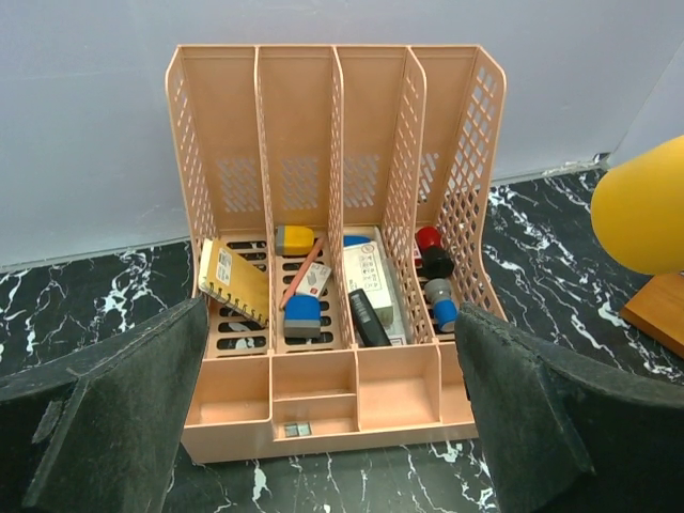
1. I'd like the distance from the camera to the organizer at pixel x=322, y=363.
40.1 cm.
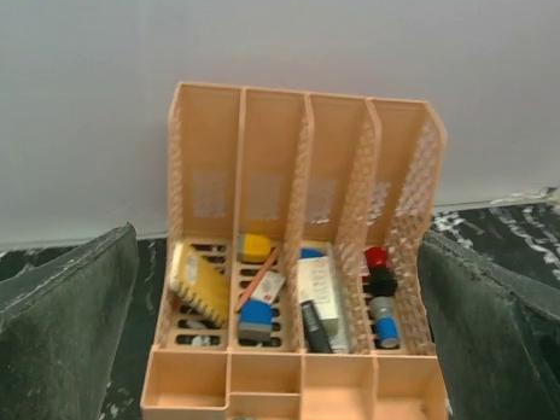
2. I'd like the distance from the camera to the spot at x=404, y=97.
74.3 cm.
